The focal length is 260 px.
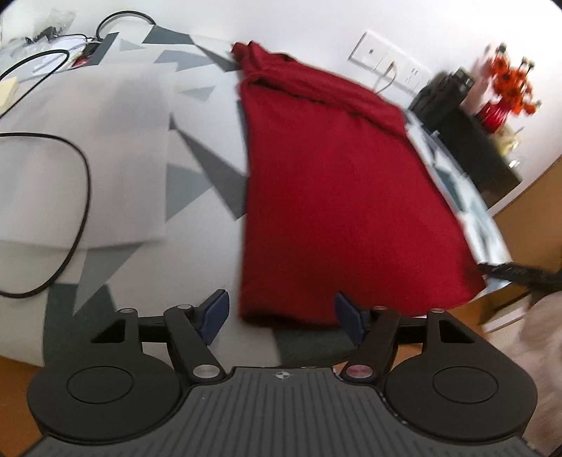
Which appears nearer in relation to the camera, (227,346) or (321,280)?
(227,346)

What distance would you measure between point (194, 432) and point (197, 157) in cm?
24.1

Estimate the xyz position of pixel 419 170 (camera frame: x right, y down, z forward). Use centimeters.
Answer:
(25.8, -12.2, 44.2)

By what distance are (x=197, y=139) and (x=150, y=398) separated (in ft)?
0.836

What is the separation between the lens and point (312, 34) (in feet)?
1.526

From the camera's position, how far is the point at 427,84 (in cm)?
62.8

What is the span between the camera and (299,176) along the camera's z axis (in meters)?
0.282

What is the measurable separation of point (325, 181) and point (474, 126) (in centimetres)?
74.7

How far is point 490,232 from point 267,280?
630mm

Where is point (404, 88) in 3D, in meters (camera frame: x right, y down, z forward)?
(0.360, -0.437, 0.635)

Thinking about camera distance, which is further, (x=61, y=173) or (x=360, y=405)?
(x=61, y=173)

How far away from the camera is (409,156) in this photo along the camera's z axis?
456 mm

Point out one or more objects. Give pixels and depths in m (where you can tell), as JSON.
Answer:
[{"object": "red garment", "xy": [337, 196], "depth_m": 0.291}, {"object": "black cable", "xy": [88, 196]}]

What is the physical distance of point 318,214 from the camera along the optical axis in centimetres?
26.3

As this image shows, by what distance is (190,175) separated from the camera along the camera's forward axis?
0.741ft

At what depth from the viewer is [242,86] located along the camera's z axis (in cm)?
33.7

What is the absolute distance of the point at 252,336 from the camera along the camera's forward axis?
0.176 metres
